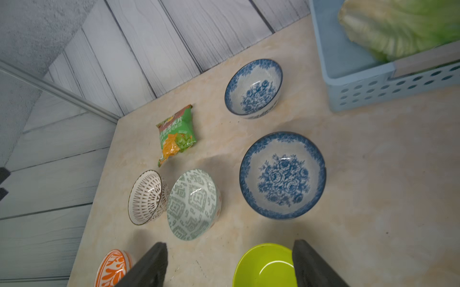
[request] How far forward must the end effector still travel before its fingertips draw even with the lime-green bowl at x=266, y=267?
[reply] 7.5 cm
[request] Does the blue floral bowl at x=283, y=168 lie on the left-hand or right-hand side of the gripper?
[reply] right
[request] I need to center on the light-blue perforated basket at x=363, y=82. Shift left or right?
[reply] right
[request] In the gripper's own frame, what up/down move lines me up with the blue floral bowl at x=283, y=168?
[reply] down by 5.9 cm
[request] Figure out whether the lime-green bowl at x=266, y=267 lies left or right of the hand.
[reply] right
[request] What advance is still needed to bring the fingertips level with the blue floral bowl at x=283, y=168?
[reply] 16.7 cm
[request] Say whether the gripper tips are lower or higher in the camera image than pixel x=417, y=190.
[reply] lower
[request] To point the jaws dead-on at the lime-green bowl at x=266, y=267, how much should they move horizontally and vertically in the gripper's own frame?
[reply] right by 5.3 cm; down by 15.6 cm
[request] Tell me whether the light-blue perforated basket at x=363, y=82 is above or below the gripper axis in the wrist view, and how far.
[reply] up by 7.0 cm
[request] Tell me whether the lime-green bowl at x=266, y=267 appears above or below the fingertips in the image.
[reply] below
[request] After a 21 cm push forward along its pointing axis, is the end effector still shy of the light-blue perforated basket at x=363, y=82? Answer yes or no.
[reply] no
